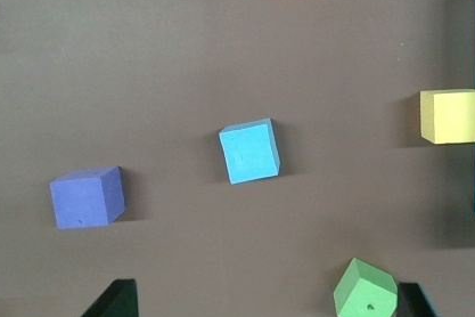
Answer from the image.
> Tapping the blue block at (x=247, y=144) on its right side as the camera sees it: will that move the blue block at (x=247, y=144) away from the resting block at (x=367, y=292)?
yes
> If the resting block at (x=367, y=292) is pushed straight away from the blue block at (x=247, y=144), which way does the resting block at (x=367, y=292) slide in the image, right or left?
right
